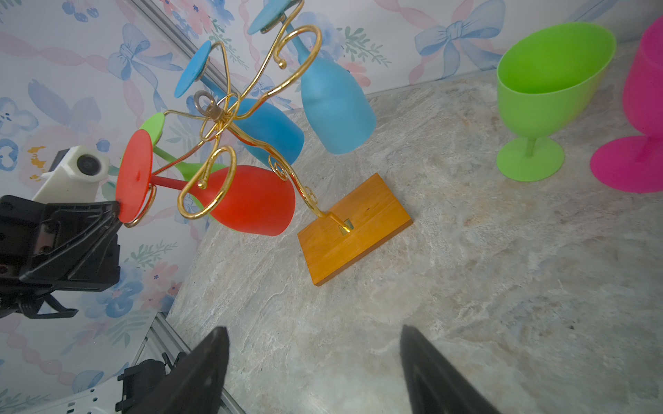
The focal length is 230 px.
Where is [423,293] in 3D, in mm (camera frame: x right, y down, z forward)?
(168, 124, 355)

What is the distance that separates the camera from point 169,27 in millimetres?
667

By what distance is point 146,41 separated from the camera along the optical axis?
65.0 centimetres

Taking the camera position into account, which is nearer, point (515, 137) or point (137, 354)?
point (515, 137)

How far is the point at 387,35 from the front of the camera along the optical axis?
0.482 m

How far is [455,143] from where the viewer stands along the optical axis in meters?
0.420

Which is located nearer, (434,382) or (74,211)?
(434,382)

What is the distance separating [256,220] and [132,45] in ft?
2.256

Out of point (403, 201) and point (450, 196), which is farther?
point (403, 201)

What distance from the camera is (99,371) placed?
64.6cm

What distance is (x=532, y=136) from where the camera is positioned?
10.84 inches

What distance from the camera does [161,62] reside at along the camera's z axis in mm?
682

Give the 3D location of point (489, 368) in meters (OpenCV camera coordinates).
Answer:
(0.216, 0.185, 0.284)

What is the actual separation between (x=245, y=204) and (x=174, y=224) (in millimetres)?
606

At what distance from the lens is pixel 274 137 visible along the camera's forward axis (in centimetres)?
33.8

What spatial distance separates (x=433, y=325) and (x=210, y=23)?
81.8 centimetres

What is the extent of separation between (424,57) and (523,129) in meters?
0.307
